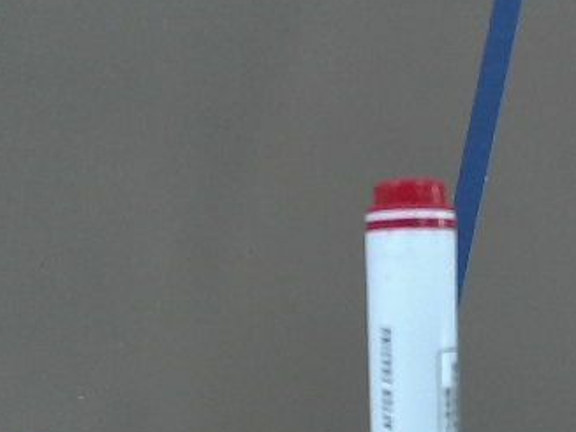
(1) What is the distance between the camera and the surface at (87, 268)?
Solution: Estimated at 33.9 cm.
